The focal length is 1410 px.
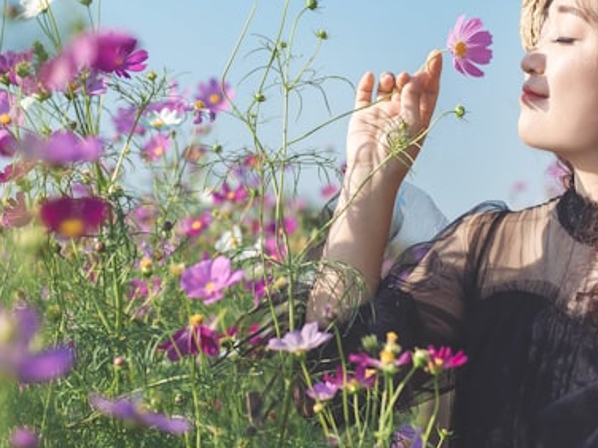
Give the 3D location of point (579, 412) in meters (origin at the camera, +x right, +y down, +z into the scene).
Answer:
(0.39, 0.26, 1.95)

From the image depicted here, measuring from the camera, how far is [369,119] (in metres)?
2.16

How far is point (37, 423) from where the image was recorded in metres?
1.71

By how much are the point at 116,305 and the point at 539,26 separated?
0.84 meters

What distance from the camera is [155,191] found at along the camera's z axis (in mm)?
2183

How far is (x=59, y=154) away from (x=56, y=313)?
0.39 meters

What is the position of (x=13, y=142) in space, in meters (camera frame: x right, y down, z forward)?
(-0.39, -0.11, 1.94)

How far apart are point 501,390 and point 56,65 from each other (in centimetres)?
83

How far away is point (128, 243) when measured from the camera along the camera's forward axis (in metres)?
1.90

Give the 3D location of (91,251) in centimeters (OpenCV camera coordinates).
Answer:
(-29, 4, 204)

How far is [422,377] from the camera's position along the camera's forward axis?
2.04m

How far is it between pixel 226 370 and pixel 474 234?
0.61m

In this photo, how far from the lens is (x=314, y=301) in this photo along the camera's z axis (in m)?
2.03

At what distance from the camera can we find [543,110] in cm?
204

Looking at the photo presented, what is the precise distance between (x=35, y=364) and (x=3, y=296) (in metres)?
0.66

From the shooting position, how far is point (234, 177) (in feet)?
8.20

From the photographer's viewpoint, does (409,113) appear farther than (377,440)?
Yes

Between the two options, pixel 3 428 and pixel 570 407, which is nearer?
pixel 3 428

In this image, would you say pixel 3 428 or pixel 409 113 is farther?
pixel 409 113

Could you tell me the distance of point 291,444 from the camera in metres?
1.83
